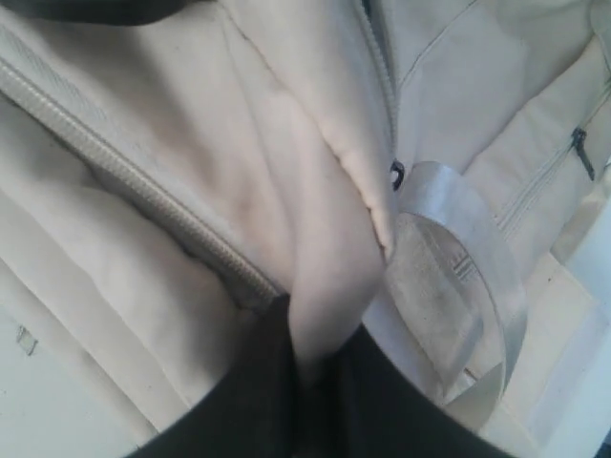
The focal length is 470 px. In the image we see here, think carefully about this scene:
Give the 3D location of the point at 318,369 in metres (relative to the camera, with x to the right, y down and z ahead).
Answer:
(0.003, 0.031, 0.090)

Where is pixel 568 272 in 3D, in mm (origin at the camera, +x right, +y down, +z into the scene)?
(193, 47, 346)

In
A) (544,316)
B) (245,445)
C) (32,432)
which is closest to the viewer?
(245,445)

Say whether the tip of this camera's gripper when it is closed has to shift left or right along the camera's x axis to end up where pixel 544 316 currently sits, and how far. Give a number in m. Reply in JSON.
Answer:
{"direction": "right", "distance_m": 0.164}

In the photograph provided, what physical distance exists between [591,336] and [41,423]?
34.5cm

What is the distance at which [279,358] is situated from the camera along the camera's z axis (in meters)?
0.086

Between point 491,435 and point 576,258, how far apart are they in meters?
0.150

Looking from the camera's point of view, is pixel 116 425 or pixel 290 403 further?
pixel 116 425

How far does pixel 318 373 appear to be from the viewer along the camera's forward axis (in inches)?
3.57

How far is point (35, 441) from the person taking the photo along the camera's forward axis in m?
0.211

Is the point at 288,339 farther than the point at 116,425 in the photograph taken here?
No

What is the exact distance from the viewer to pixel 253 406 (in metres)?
0.072

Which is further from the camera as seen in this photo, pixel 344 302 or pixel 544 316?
pixel 544 316

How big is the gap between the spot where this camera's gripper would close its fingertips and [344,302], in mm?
27

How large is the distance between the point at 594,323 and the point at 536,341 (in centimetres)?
5.9

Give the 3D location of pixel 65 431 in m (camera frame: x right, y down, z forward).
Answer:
(-0.108, 0.102, 0.215)

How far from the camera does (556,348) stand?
0.322 m

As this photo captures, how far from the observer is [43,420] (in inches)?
8.42

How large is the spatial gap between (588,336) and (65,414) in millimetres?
333

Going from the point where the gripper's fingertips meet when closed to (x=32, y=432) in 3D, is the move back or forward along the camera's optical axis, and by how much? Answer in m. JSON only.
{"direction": "forward", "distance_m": 0.092}

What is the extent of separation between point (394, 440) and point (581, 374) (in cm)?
32.8

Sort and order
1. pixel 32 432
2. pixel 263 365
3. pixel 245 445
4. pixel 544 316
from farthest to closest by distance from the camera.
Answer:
pixel 544 316, pixel 32 432, pixel 263 365, pixel 245 445

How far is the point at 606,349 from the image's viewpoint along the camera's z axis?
0.337m

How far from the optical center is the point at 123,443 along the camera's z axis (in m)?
0.222

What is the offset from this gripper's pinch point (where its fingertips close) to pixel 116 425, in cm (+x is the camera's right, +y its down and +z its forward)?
(-8.9, 7.0, 10.2)

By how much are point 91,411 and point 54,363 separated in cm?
2.8

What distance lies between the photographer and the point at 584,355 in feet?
1.083
